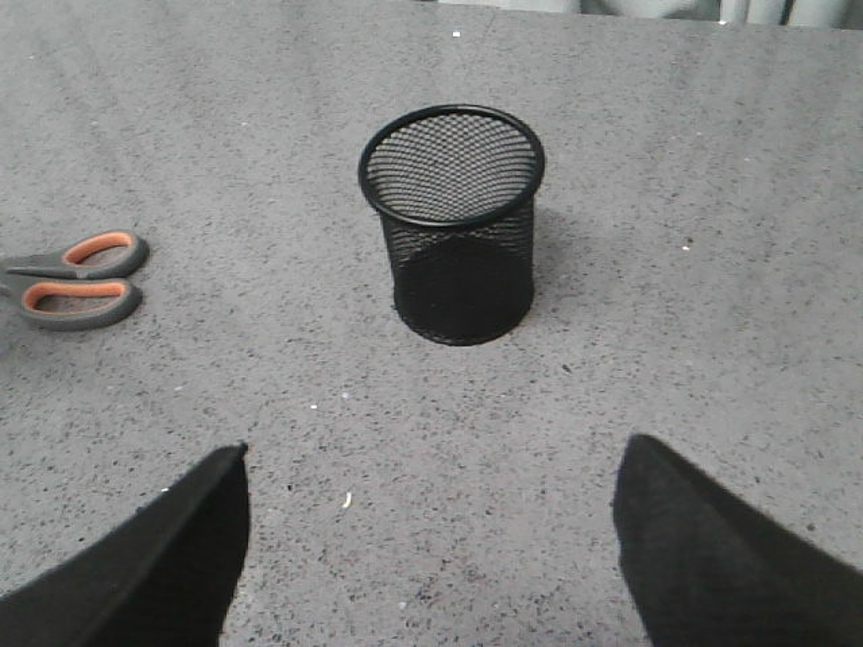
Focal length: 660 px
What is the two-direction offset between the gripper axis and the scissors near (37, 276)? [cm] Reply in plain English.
Shift 24.4 centimetres left and 5.5 centimetres down.
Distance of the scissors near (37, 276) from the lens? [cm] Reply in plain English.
The scissors near (37, 276) sit about 41.4 centimetres away.
